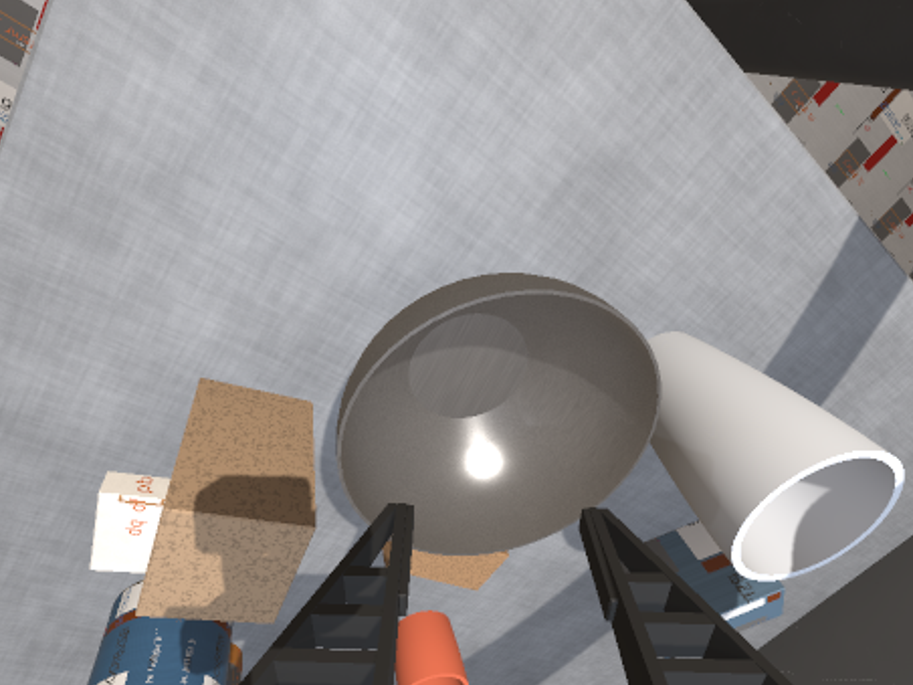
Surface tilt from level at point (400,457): 48 deg
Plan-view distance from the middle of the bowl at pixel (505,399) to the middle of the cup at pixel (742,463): 12.7 centimeters
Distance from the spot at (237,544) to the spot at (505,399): 16.6 centimeters
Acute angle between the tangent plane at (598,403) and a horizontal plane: 59 deg
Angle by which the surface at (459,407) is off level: 1 deg
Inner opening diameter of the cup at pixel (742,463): 7.2 centimeters
